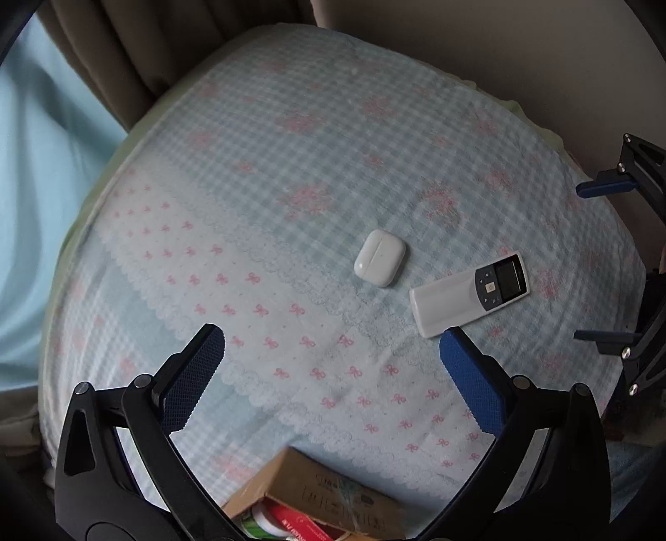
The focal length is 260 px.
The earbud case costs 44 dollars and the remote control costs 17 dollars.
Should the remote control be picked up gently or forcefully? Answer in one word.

Gently

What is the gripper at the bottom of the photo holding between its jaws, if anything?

The gripper isn't holding anything.

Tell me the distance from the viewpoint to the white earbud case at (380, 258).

approximately 26.4 cm

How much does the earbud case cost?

The earbud case costs 44 dollars.

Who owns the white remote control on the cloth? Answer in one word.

Unknown

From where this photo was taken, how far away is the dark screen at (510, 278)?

approximately 25.1 cm

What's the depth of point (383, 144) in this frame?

approximately 30.8 cm

